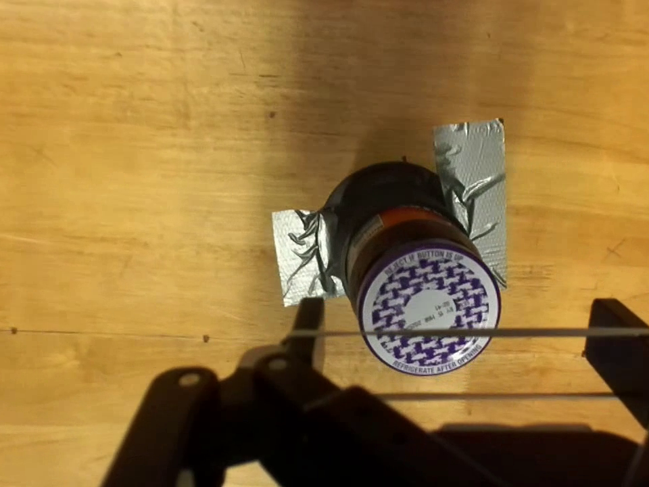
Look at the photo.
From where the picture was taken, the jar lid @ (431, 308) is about 22.0 centimetres away.
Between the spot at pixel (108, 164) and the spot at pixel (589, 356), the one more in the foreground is the spot at pixel (589, 356).
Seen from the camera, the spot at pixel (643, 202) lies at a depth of 34.5 centimetres.
